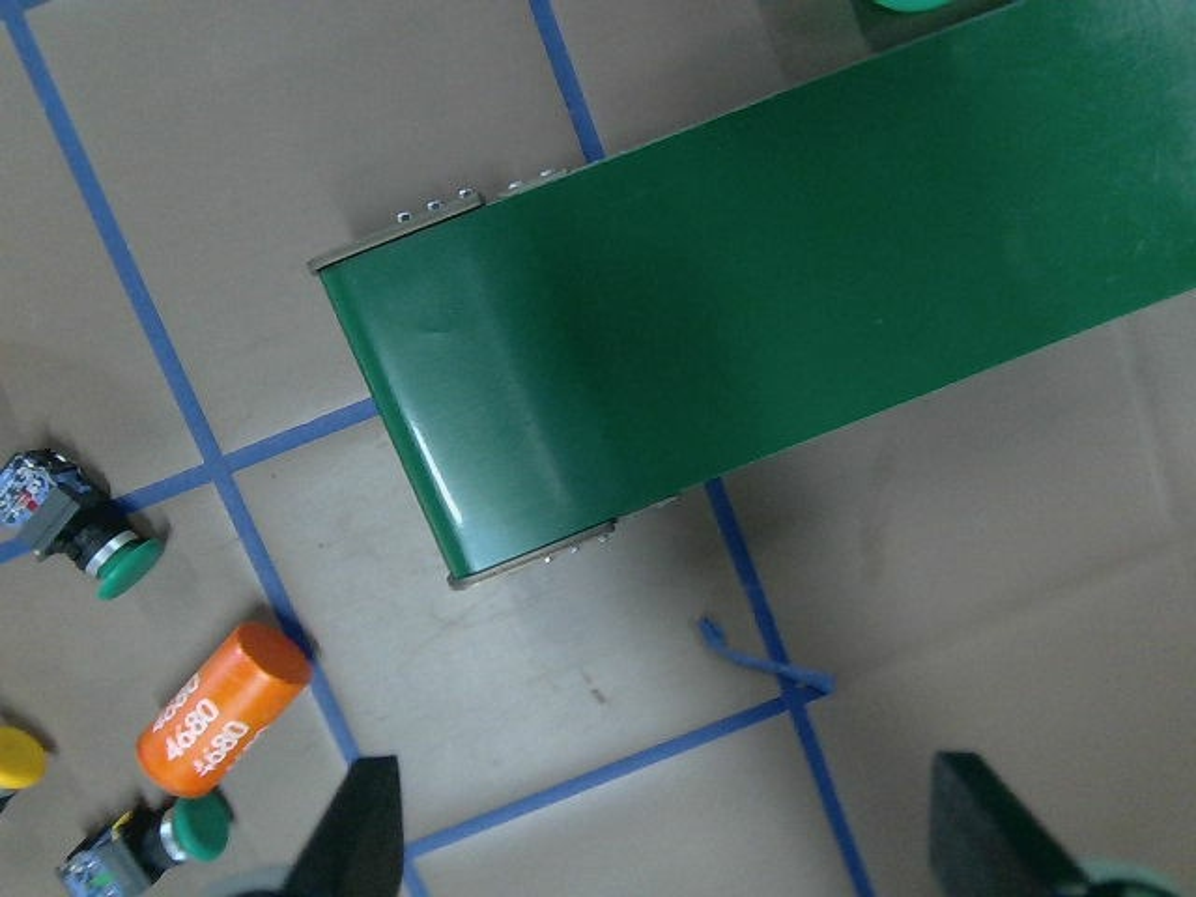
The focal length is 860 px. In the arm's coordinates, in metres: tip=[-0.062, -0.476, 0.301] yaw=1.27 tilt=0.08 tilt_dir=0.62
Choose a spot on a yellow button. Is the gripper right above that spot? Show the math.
Yellow button: at (23, 757)
Spot straight below the gripper: (599, 501)
Offset right in the image ~ -0.301 m
Offset up in the image ~ -0.144 m
Image right, in the arm's axes = (cos(yaw), sin(yaw)) = (cos(1.27), sin(1.27)) = (0.296, 0.955)
Image up, in the arm's axes = (-sin(yaw), cos(yaw)) = (-0.955, 0.296)
Move = offset right * image right + offset up * image up = -0.301 * (0.296, 0.955) + (-0.144) * (-0.955, 0.296) = (0.048, -0.330) m
Target = tip + move = (-0.062, -0.476) + (0.048, -0.330) = (-0.014, -0.806) m
Distance to move = sqrt(0.048**2 + (-0.330)**2) = 0.333 m
Lined up (within 0.02 m)? 0.333 >= 0.02, so no
